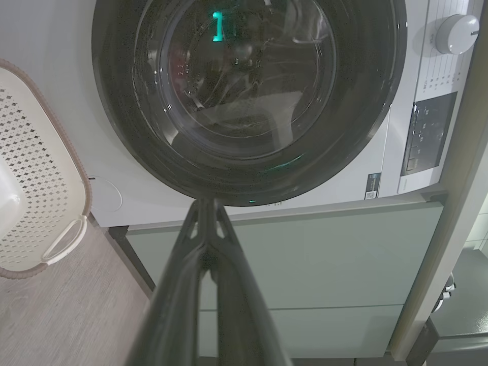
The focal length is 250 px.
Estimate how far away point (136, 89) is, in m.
0.434
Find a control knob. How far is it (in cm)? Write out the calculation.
Pixel: (456, 33)
Endpoints: (435, 33), (477, 35)
Size in the image = sqrt((477 - 435)**2 + (35 - 33)**2) = 42 px
Physical size ~ 6.2 cm
Depth = focal length * physical size / size in the image = 250 * 6.2 / 42 = 36.9 cm
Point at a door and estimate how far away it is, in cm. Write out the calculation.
Pixel: (118, 102)
Endpoints: (103, 103), (391, 103)
Size in the image = 391 - 103 = 288 px
Physical size ~ 48.9 cm
Depth = focal length * physical size / size in the image = 250 * 48.9 / 288 = 42.4 cm
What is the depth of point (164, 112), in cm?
48.8
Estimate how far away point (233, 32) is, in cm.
41.5
